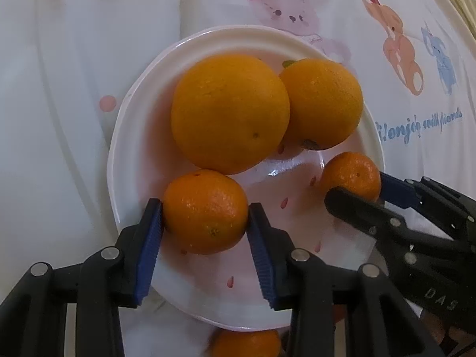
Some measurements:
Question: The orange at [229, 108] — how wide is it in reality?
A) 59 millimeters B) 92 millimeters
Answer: A

